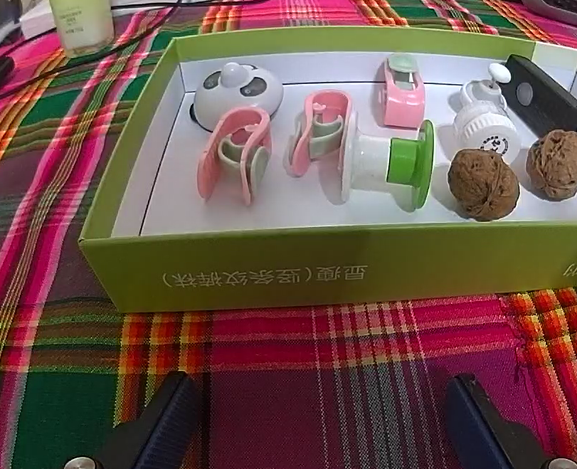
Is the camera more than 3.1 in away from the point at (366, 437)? yes
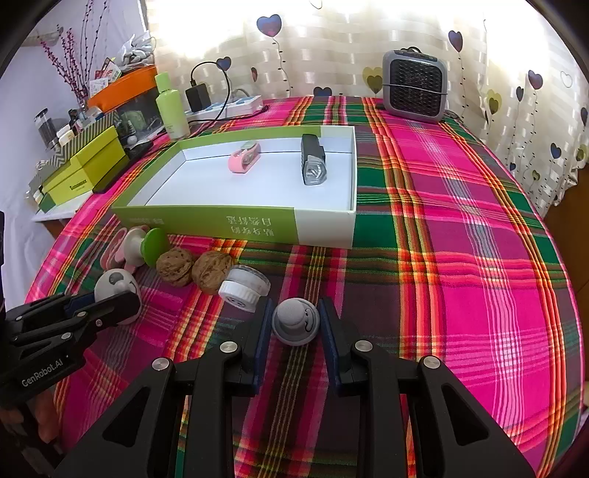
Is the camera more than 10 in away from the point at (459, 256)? no
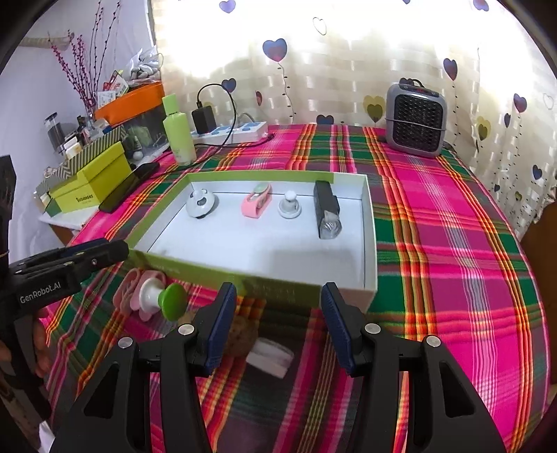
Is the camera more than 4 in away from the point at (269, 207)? yes
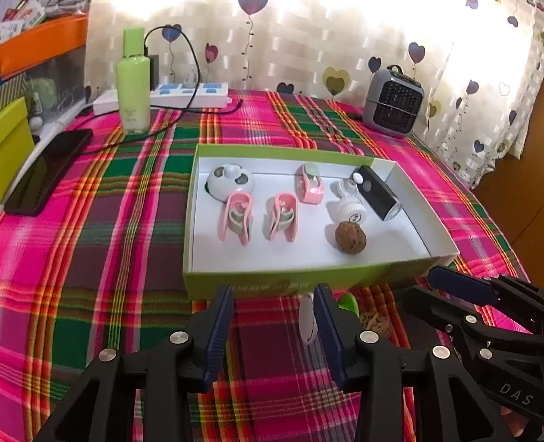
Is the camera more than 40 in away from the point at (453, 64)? no
